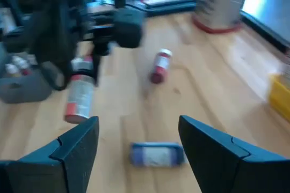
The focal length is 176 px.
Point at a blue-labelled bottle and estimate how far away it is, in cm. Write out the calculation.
Pixel: (157, 154)
Opposite edges: (157, 142), (157, 166)
Size in pixels = 166 - 142 = 24 px
Real size ≈ 3.5 cm
Distance from the camera = focal length * real size / size in pixels = 176 * 3.5 / 24 = 25.7 cm
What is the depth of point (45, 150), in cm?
6.5
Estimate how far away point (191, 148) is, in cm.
9.1
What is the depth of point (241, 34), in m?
0.489
